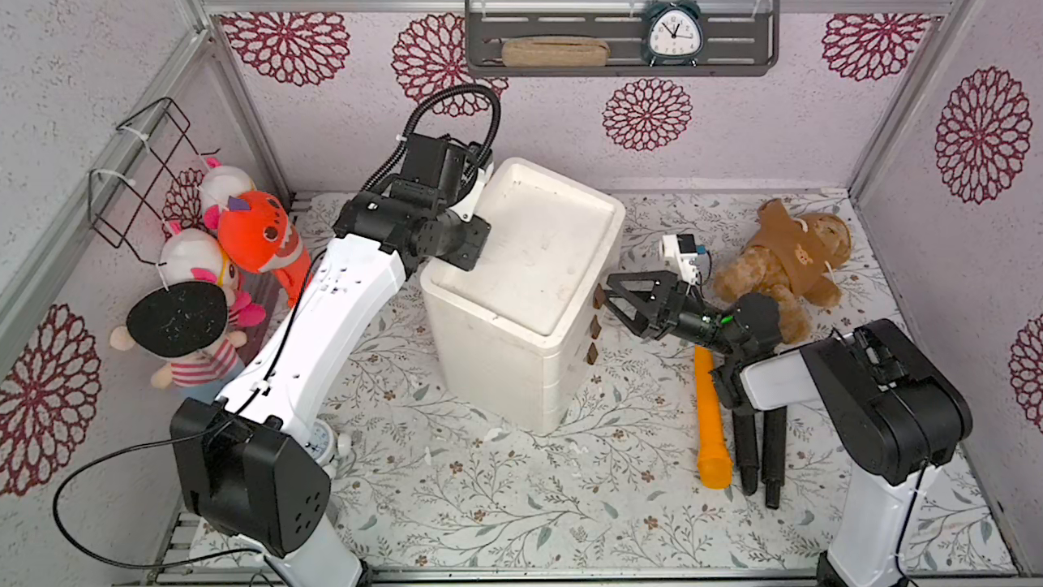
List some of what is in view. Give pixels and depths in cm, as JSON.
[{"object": "white plastic drawer cabinet", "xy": [514, 333], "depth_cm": 73.4}]
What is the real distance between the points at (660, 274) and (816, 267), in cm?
41.8
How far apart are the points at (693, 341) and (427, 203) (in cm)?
41.5
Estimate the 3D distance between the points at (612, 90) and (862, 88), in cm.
45.7
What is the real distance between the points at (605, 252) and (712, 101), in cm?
47.7
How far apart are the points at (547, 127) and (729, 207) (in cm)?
40.3
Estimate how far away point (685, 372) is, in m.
0.985
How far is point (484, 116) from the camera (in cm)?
114.5
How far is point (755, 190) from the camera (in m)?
1.278
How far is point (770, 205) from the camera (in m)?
1.079
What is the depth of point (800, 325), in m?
0.941
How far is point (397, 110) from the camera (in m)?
1.133
